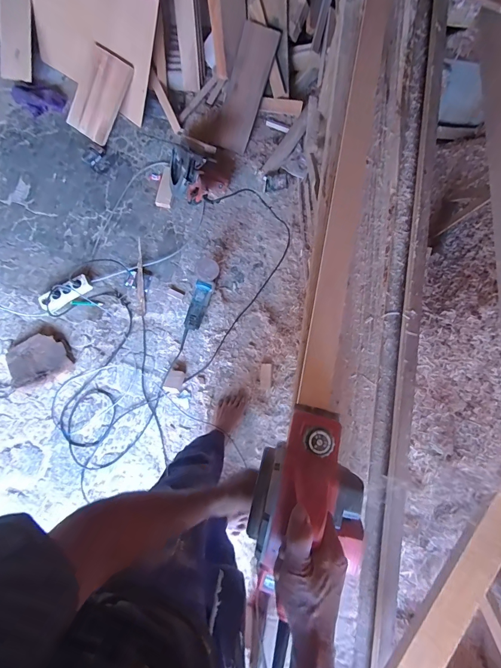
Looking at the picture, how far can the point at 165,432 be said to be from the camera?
1.236 m

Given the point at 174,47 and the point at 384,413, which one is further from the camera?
the point at 174,47

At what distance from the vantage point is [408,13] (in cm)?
88.5

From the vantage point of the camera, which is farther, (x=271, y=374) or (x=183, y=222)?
(x=183, y=222)

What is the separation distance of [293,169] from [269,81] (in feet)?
1.208

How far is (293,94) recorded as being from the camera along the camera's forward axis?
139.5 cm

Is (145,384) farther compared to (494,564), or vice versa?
(145,384)

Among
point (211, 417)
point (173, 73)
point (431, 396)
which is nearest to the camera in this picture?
point (431, 396)

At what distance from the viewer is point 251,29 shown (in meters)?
1.333

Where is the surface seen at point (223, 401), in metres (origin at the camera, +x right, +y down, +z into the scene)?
(-0.100, 0.253, 1.263)

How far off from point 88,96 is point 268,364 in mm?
1389

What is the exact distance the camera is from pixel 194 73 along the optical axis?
1.464m

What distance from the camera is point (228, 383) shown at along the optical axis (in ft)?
4.199

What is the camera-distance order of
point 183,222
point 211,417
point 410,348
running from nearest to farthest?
point 410,348, point 211,417, point 183,222

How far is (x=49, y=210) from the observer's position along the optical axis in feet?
4.669

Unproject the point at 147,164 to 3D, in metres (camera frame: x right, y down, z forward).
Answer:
(-0.444, -0.736, 1.451)

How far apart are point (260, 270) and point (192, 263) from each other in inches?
10.94

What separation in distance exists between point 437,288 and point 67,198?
1.510m

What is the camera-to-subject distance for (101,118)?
1445 millimetres

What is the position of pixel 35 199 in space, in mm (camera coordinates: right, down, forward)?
(-916, -572, 1429)

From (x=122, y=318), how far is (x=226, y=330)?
42.4cm

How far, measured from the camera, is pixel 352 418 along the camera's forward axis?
0.577 meters

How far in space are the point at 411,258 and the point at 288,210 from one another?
0.778m
